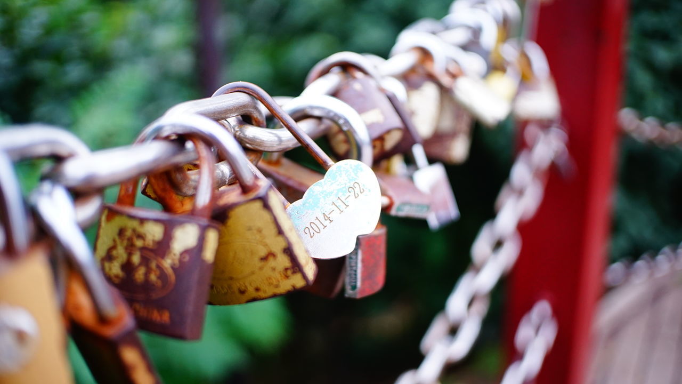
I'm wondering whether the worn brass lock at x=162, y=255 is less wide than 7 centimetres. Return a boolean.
true
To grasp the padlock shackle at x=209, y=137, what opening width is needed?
roughly 3.0 centimetres
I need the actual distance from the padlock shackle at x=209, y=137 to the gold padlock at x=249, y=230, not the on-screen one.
roughly 3.7 centimetres
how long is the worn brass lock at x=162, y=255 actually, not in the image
roughly 6.1 centimetres
